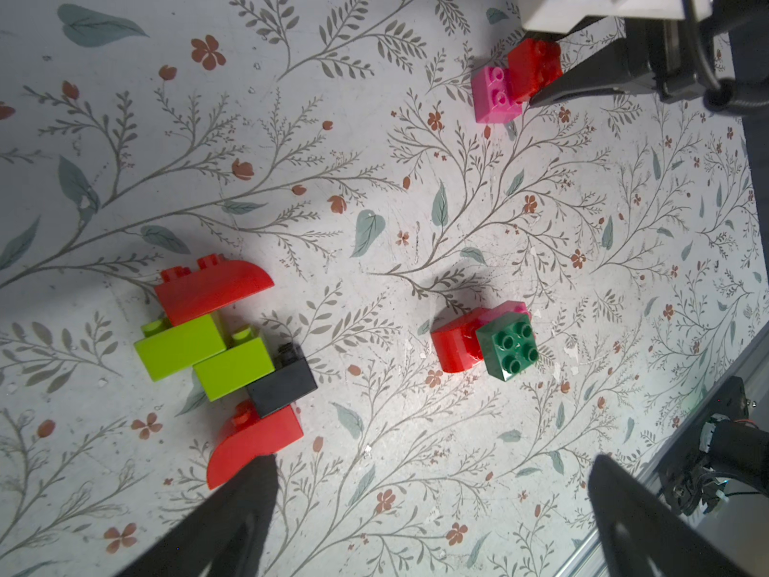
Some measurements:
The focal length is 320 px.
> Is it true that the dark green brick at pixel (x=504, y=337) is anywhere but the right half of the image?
No.
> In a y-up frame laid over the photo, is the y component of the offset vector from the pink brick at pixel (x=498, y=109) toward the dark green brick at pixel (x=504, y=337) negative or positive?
Negative.
